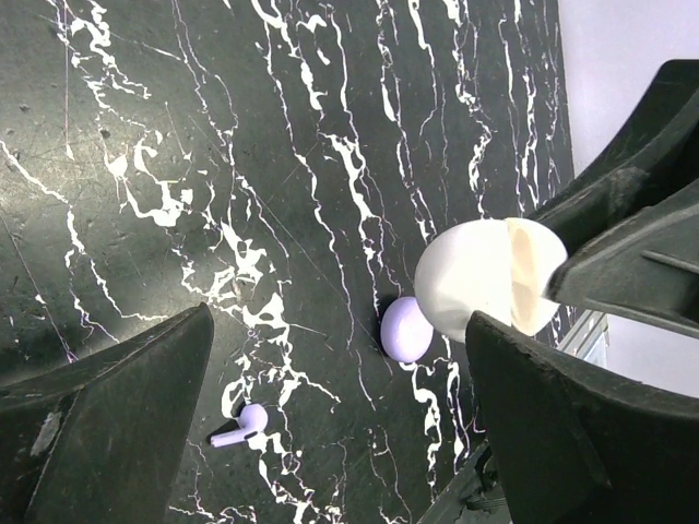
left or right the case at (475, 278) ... right
